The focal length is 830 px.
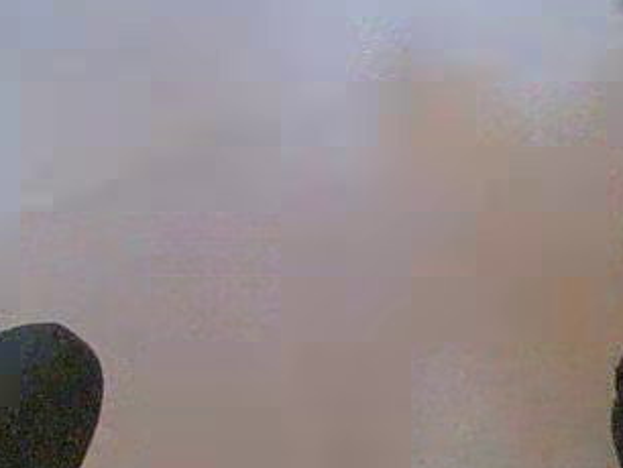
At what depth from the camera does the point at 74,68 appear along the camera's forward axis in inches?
11.03

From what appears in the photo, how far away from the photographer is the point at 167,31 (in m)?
0.290

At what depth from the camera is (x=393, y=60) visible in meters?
0.349

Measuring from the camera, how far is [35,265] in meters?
0.315

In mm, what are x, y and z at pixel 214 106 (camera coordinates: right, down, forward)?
(-36, -46, 318)

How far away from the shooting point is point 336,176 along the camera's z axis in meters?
0.370

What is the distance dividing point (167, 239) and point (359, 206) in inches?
3.70

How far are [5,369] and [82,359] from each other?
0.014 metres

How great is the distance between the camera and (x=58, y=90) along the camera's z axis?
282 mm

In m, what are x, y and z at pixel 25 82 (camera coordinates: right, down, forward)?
(-0.092, -0.048, 0.274)

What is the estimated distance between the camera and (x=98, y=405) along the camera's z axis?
104mm

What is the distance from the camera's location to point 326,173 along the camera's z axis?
1.203ft

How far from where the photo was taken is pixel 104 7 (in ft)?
0.897

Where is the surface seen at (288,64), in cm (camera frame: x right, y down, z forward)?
(-0.9, -6.3, 32.4)
